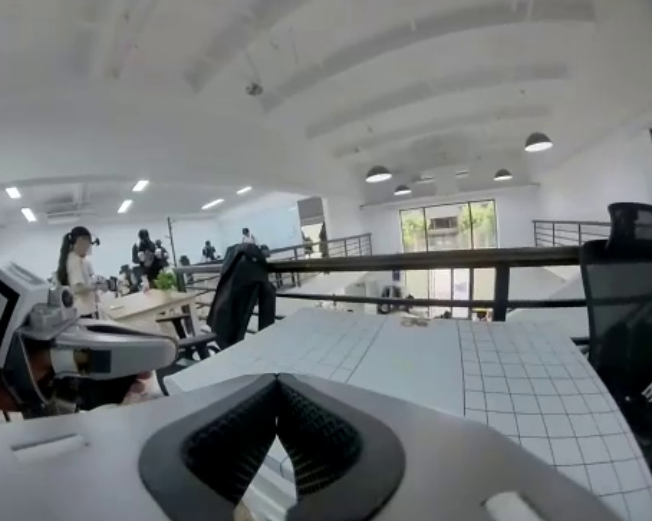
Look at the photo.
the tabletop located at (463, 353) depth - 0.61 metres.
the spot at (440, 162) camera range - 4.68 metres.
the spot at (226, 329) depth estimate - 1.15 metres.
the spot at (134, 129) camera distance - 1.59 metres.
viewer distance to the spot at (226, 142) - 2.65 metres.
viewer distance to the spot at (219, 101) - 2.43 metres.
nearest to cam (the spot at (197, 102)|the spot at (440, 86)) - The spot at (197, 102).
